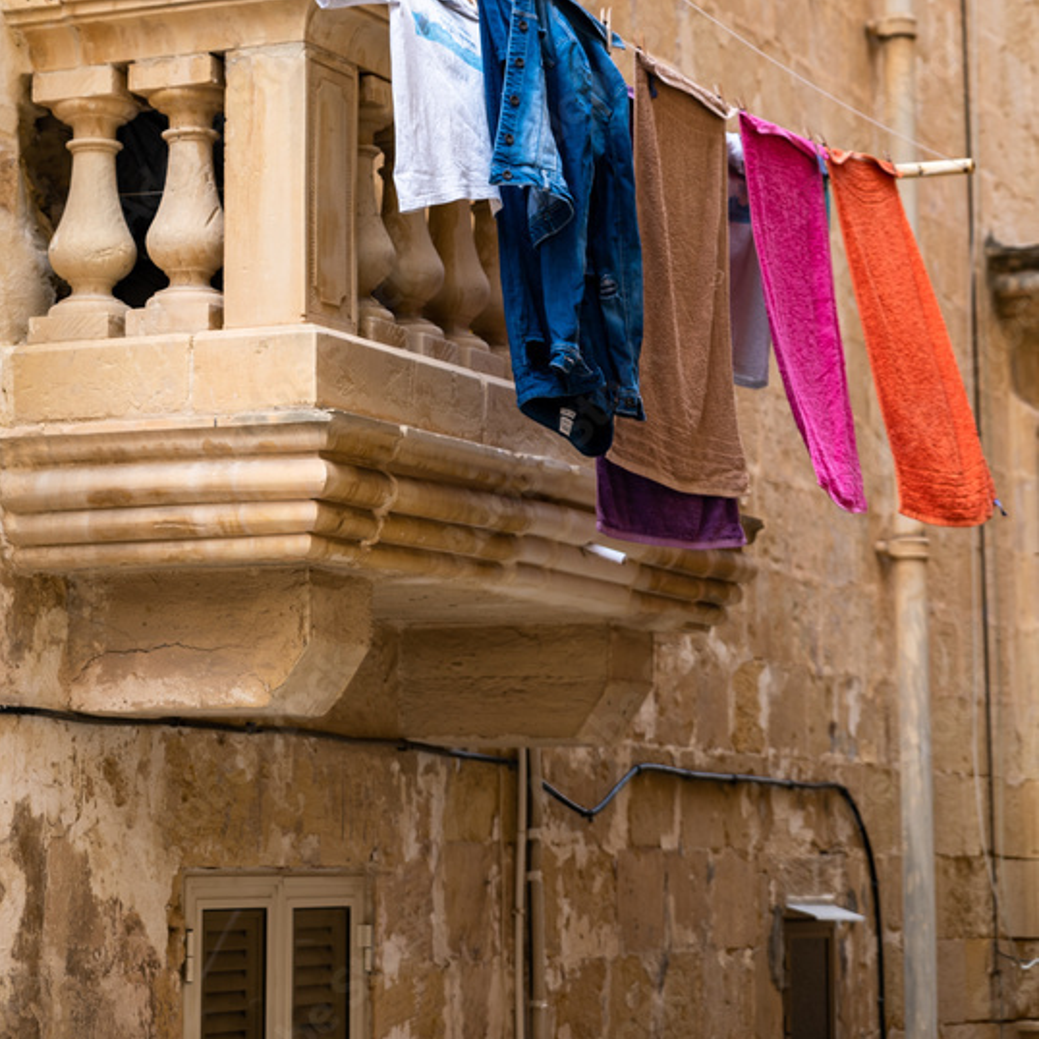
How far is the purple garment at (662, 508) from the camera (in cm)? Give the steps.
Edges: (596, 493), (746, 541)
Real span ~ 41.1 cm
Apparent span = sqrt((746 - 596)**2 + (541 - 493)**2) = 157 px
Focal length ~ 2660 px
Distance = focal length * real span / apparent span = 2660 * 41.1 / 157 = 696.3 cm
